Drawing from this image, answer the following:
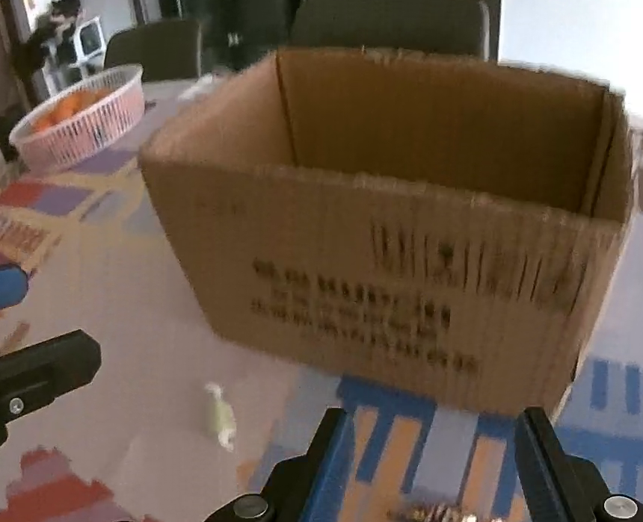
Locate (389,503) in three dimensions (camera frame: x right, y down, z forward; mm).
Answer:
(31, 127, 216)

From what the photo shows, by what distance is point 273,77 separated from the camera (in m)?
0.315

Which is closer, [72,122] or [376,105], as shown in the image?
[376,105]

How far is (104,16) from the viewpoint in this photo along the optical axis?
1.832 m

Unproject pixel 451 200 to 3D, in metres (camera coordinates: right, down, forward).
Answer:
(0.043, -0.021, 0.150)

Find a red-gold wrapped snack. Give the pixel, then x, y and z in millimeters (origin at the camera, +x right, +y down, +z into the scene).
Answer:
[449, 520], at (56, 123, 188)

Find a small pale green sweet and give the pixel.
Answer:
(219,417)

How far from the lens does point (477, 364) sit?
206 millimetres

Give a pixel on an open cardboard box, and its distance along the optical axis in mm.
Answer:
(397, 259), 181 mm

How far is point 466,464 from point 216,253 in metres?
0.176

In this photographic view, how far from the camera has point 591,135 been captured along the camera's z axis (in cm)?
23.6

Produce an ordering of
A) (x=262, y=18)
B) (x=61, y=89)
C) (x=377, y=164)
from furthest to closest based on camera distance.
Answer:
(x=61, y=89) > (x=262, y=18) > (x=377, y=164)

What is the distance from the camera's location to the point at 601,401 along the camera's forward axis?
0.229 meters

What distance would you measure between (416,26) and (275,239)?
0.642m

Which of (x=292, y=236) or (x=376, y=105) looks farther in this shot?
(x=376, y=105)

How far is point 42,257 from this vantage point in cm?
46.2

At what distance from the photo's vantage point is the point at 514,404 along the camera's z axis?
21.8cm

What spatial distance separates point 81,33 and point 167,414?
2218mm

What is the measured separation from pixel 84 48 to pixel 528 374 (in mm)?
2371

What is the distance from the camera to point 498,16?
1133 millimetres
